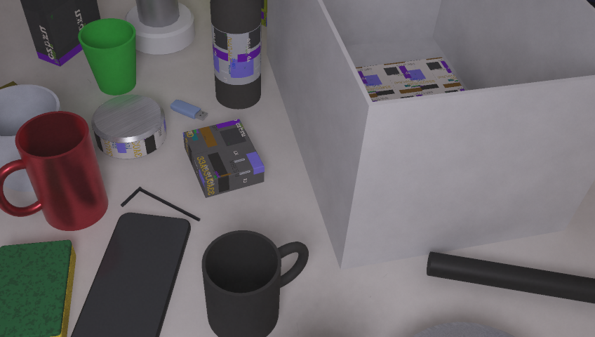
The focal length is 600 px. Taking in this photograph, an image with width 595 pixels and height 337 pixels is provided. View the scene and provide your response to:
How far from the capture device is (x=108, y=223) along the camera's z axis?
2.125 ft

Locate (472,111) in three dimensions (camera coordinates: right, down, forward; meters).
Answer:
(0.143, -0.046, 0.495)

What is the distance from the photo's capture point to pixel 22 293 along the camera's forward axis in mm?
554

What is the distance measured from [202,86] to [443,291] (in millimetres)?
415

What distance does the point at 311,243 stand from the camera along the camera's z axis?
64.3cm

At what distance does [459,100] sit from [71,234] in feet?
1.368

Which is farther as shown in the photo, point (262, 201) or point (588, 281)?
point (262, 201)

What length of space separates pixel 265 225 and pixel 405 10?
407 millimetres

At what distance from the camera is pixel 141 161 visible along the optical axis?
71.3 centimetres

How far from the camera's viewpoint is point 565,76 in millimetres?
628

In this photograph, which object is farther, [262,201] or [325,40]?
[262,201]

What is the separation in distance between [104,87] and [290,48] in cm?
25.6

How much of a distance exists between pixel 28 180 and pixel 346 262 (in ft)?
1.170

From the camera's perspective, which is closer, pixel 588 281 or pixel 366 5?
pixel 588 281

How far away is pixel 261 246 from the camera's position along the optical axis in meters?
0.550

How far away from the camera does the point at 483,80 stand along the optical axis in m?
0.790

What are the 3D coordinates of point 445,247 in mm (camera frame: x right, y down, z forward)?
(156, 83, 638)

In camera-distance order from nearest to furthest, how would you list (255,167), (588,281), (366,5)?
(588,281), (255,167), (366,5)

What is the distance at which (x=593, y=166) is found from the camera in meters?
0.593

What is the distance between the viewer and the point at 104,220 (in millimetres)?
651

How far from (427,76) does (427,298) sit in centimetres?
32.4

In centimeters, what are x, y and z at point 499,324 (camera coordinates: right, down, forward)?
(19.6, 15.1, 58.6)

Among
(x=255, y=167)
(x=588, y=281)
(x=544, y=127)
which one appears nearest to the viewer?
(x=544, y=127)
